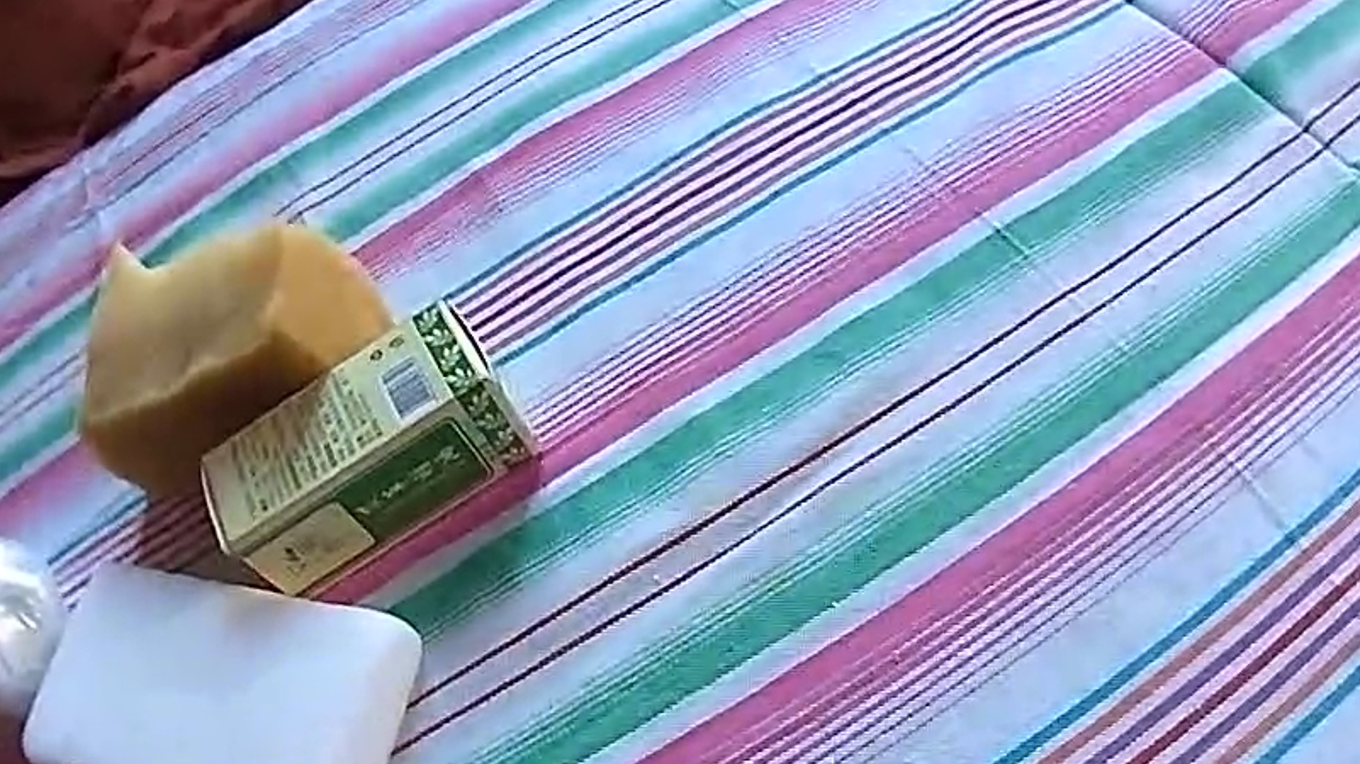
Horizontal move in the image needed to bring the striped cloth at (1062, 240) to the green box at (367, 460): left.
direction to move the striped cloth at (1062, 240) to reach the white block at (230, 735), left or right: left
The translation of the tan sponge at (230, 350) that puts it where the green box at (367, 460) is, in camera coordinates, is 3.4 centimeters to the right, 2.6 centimeters down and 0.9 centimeters back.
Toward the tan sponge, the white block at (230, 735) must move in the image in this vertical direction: up.
